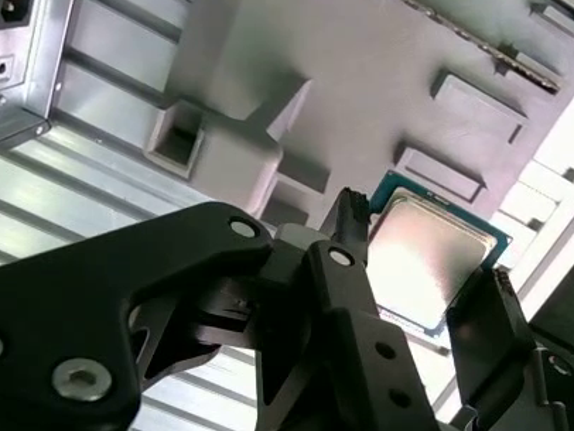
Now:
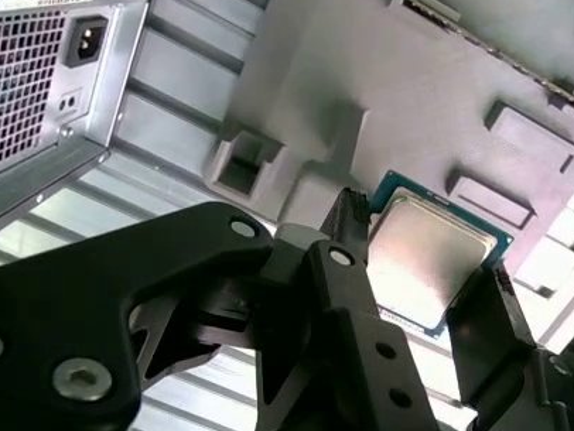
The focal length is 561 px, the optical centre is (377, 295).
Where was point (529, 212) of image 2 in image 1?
[479, 185]
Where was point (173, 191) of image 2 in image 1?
[116, 165]
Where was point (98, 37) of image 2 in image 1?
[26, 0]
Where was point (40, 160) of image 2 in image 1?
out of view
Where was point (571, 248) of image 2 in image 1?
[528, 224]
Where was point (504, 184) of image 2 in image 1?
[453, 156]
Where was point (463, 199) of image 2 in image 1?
[411, 172]
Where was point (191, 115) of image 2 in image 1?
[130, 85]
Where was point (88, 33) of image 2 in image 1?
out of view
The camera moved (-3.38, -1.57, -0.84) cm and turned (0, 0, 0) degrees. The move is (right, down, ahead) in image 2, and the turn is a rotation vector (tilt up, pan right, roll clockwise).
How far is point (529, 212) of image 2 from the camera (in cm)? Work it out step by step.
In image 1: (479, 185)
Lens distortion: small
Without the rotation = (479, 185) rotated by (0, 0, 0) degrees = (479, 185)
Shift in x = 479 - 529 = -50 px
Pixels from centre = 479 - 377 = 102 px
Depth = (focal length * move right - pixels from centre * move ahead) / shift = (561 * (-3.38) - 102 * (-0.84)) / (-50) = (-1896.18 - (-85.68)) / (-50) = -1810.5 / (-50) = 36.2 cm
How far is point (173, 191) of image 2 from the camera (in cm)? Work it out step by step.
In image 1: (116, 165)
Lens distortion: small
Without the rotation = (116, 165) rotated by (0, 0, 0) degrees = (116, 165)
Shift in x = 116 - 173 = -57 px
Pixels from centre = 116 - 377 = -261 px
Depth = (focal length * move right - pixels from centre * move ahead) / shift = (561 * (-3.38) - (-261) * (-0.84)) / (-57) = (-1896.18 - 219.24) / (-57) = -2115.42 / (-57) = 37.1 cm
